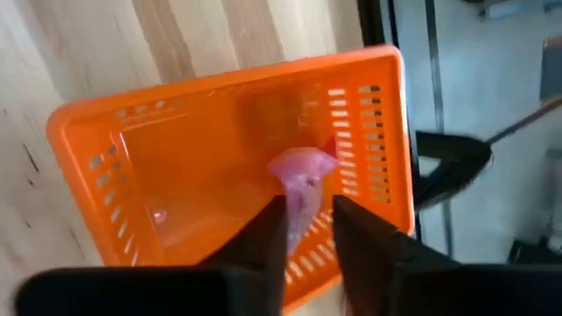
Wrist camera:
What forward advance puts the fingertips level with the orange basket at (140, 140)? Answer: Moving straight along its axis, the tool tip reaches the level of the orange basket at (140, 140) after 4.3 centimeters.
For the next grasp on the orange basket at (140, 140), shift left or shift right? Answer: In the photo, the orange basket at (140, 140) is found to the left of the gripper.
